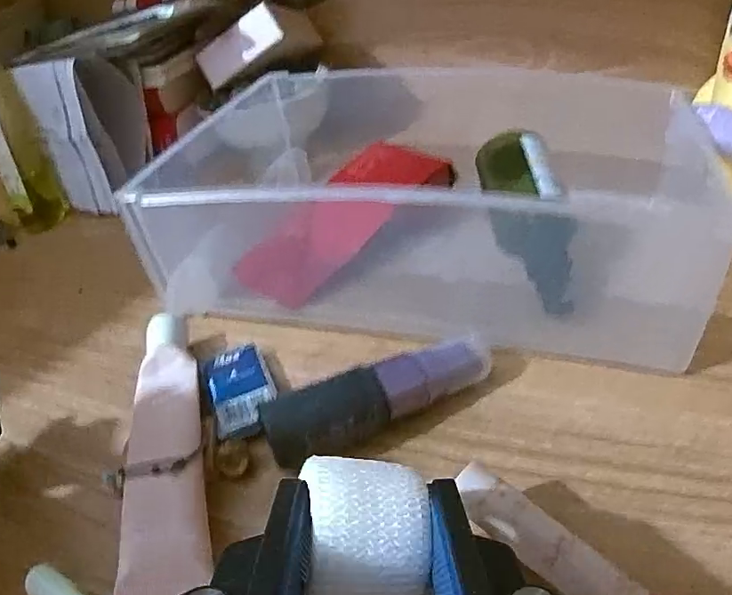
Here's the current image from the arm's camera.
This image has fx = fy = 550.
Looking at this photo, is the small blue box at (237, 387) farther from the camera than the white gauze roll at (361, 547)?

Yep.

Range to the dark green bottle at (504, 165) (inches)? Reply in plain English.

I'd estimate 10.0 in.

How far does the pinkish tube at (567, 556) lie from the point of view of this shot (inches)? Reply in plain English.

Close to 5.3 in.

